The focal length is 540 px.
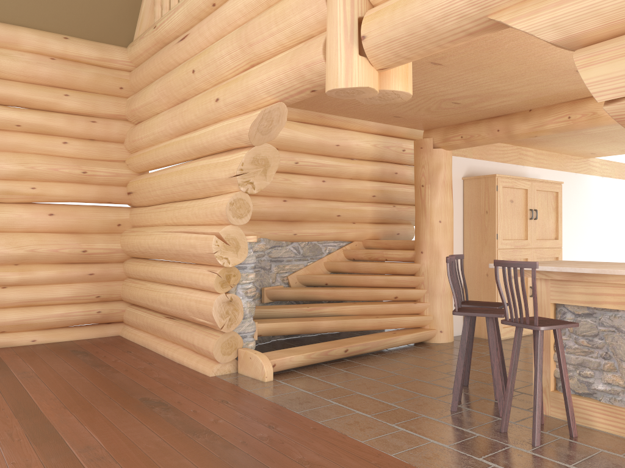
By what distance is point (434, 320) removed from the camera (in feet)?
25.1

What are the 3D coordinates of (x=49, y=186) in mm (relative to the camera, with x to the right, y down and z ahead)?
(-3728, -678, 7661)

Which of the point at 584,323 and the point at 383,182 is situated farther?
the point at 383,182

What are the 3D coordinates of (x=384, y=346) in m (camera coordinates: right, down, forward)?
(0.92, 1.44, 6.92)

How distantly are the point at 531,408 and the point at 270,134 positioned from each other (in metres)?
3.49

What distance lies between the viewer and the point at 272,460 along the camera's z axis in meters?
3.60

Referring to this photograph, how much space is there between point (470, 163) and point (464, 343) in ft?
14.5

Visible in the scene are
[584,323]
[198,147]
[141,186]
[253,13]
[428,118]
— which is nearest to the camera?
[584,323]

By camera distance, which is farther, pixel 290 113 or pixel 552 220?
pixel 552 220

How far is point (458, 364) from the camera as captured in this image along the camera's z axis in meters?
4.64

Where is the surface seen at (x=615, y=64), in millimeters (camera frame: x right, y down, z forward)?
(1367, -764, 2441)

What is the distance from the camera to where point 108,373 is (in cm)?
590

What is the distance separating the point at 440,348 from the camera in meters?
7.23

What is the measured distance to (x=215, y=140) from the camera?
5844mm

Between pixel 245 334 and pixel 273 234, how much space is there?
198cm

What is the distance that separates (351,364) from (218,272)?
6.30 ft

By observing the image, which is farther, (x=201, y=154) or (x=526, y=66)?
(x=201, y=154)

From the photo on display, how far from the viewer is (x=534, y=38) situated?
4202 mm

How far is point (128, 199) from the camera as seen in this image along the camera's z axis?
834cm

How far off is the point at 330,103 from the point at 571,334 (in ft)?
11.5

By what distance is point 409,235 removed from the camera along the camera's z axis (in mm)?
9283

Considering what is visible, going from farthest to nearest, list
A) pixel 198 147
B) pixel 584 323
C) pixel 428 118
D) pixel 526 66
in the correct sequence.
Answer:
pixel 428 118 → pixel 198 147 → pixel 526 66 → pixel 584 323

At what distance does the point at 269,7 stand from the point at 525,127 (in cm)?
338
